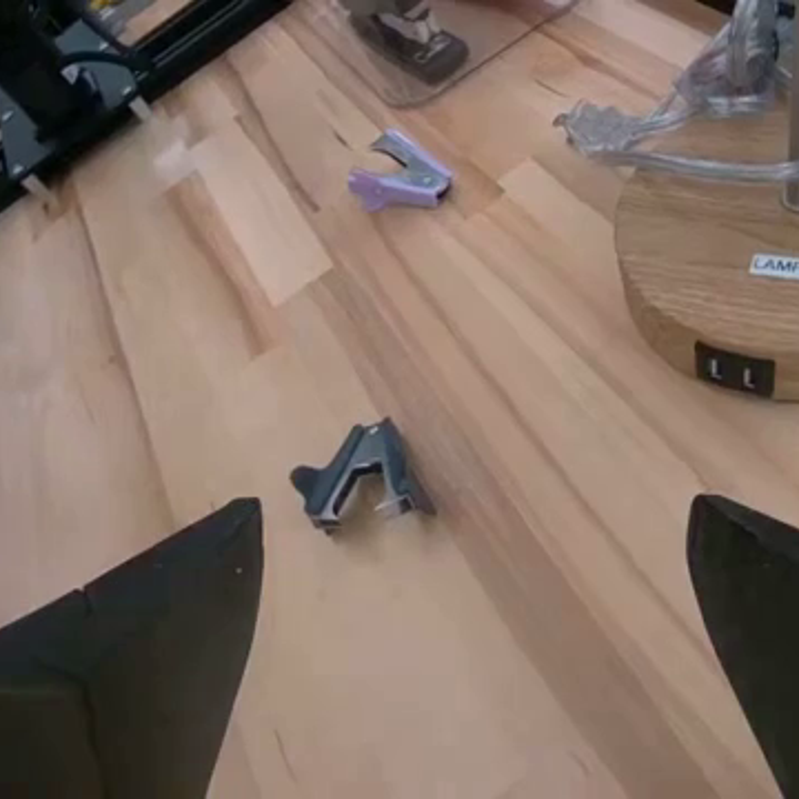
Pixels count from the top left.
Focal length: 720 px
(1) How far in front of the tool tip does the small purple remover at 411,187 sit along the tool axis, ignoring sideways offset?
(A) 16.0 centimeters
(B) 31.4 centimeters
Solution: (B)
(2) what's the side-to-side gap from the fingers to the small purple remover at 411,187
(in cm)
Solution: Left by 1.2 centimeters.
